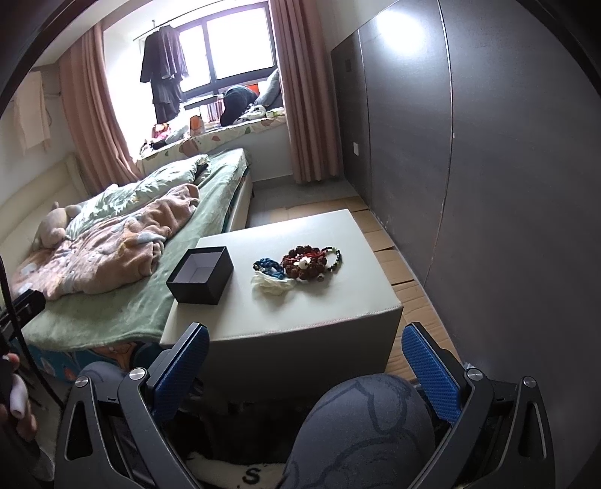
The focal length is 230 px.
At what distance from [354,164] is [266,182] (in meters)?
0.815

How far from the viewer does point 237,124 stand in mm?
1708

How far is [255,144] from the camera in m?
1.794

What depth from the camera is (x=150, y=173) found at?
176.1 cm

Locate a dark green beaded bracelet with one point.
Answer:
(335, 258)

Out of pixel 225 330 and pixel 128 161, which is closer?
pixel 225 330

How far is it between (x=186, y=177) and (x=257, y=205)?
840 millimetres

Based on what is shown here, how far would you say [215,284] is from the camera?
42.3 cm

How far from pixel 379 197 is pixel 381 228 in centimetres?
18.5

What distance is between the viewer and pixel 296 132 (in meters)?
1.627

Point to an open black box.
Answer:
[201, 275]

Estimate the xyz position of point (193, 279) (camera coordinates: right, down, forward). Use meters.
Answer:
(-0.254, 0.048, 0.489)

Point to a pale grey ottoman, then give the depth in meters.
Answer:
(282, 320), 0.373 meters

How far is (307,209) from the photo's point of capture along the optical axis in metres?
1.627

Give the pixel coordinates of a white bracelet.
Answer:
(272, 285)

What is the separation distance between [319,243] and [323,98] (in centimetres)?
156.2

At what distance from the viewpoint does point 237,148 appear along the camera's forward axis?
178.3 cm

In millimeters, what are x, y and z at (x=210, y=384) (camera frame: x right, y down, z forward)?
(-225, 301, 465)

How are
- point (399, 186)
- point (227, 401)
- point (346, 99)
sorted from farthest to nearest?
1. point (346, 99)
2. point (399, 186)
3. point (227, 401)

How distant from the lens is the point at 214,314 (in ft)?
1.319

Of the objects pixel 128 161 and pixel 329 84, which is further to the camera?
pixel 128 161

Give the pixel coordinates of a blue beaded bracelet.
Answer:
(268, 265)
